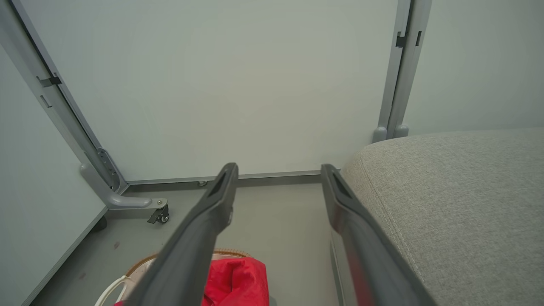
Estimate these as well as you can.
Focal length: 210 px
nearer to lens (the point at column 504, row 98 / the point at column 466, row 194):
point at column 466, row 194
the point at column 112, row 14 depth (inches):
19.6
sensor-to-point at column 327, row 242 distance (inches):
22.9
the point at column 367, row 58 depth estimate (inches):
21.3
